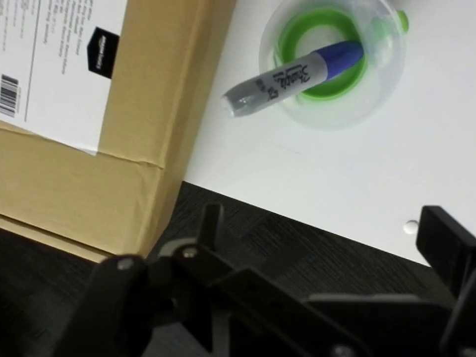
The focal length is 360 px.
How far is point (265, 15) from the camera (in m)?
0.29
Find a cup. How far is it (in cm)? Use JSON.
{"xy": [383, 82], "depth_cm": 28.3}
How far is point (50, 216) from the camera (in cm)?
26.9
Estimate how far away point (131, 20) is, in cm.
21.8
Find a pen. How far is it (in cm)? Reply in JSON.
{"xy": [288, 82], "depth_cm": 23.0}
